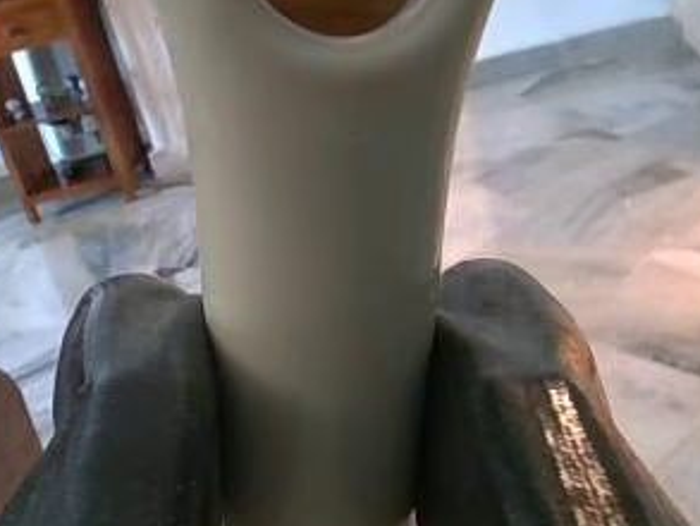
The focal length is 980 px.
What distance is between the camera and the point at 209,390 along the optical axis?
7.9 cm

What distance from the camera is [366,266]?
76 mm

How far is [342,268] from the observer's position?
76mm

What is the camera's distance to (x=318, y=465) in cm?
8.6

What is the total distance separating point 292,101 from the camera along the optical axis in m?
0.068

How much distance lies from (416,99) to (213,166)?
1.6cm

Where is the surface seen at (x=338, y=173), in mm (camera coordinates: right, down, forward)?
(-1, -6, 71)

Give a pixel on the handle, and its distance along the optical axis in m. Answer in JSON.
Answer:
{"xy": [318, 190], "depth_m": 0.071}

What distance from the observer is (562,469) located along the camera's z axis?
0.066 meters

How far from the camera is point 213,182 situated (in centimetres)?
7.5

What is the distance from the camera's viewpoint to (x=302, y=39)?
0.067 metres

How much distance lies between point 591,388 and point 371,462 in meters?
0.021

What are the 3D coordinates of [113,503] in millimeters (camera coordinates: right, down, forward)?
(-15, 16, 62)

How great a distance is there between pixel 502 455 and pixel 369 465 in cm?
2.0
